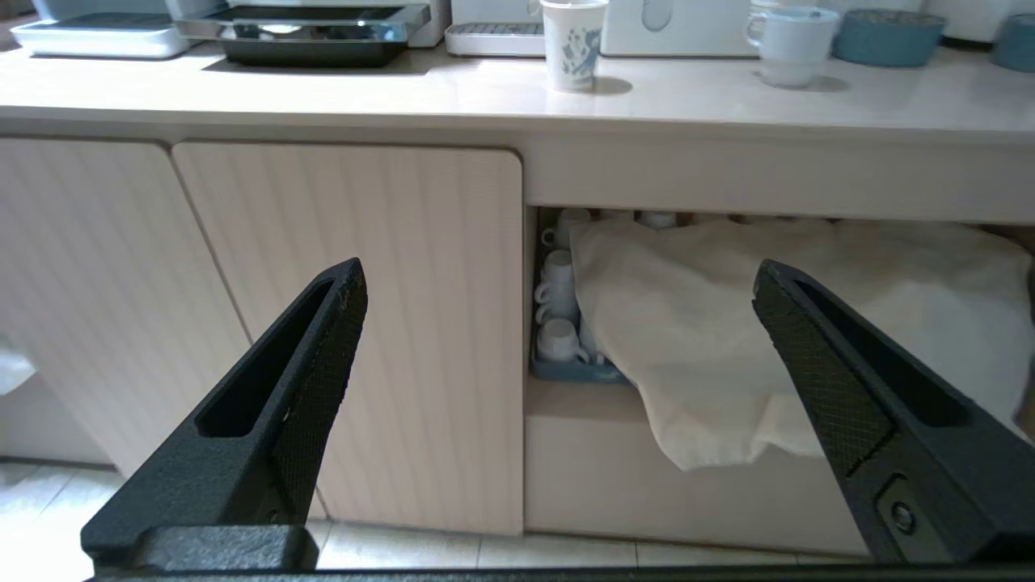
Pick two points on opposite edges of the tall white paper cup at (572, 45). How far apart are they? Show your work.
Real span ~ 6.1 cm
Edges: (545, 45), (600, 45)
Span in pixels = 600 - 545 = 55 px
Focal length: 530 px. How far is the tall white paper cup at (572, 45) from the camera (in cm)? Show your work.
Distance = focal length * real span / span in pixels = 530 * 6.1 / 55 = 58.8 cm
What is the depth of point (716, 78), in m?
0.654
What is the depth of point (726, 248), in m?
0.855
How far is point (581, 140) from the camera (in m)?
0.558
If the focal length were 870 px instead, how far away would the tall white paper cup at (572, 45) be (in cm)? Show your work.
Distance = focal length * real span / span in pixels = 870 * 6.1 / 55 = 96.5 cm
